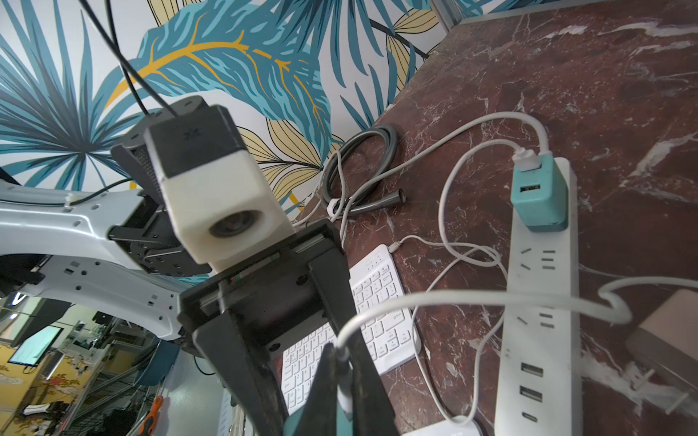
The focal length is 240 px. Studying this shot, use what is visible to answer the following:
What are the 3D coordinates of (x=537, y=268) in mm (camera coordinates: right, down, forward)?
(156, 40, 196)

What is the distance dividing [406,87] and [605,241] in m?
0.48

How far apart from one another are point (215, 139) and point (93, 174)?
737 mm

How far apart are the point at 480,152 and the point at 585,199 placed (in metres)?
0.13

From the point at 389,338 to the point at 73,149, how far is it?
0.76 m

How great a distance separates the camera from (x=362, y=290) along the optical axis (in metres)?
0.36

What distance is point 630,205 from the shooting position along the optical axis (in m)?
0.19

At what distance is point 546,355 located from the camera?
0.17 meters

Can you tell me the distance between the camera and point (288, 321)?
0.17 metres

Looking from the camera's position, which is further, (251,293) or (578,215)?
(578,215)

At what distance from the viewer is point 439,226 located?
31.5cm

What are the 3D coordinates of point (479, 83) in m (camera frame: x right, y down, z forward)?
(0.218, -0.195, 0.391)

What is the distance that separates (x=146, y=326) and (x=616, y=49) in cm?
68.4

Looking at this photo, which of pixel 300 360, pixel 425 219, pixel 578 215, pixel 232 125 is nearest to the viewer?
pixel 232 125

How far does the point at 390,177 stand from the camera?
0.45 metres

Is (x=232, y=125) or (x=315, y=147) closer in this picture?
(x=232, y=125)

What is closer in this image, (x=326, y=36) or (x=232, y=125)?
(x=232, y=125)

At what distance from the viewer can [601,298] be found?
18.0 cm

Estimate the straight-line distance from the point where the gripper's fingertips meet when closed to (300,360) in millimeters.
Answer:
330

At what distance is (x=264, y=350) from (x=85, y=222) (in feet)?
0.69

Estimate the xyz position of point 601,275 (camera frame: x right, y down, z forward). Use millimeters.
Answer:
(197, 43, 185)

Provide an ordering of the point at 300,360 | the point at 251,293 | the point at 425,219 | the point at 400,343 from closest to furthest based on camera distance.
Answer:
the point at 251,293, the point at 400,343, the point at 425,219, the point at 300,360

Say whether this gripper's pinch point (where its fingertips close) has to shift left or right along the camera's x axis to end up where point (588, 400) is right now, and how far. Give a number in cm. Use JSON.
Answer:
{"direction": "right", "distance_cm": 16.2}

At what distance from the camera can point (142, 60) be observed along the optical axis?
49.8cm

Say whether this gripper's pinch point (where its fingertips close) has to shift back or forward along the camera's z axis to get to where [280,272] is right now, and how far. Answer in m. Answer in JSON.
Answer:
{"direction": "forward", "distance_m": 0.045}

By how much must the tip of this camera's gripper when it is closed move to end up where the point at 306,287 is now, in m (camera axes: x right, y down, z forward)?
(-0.023, -0.008, 0.059)

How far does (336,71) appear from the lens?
59.6 cm
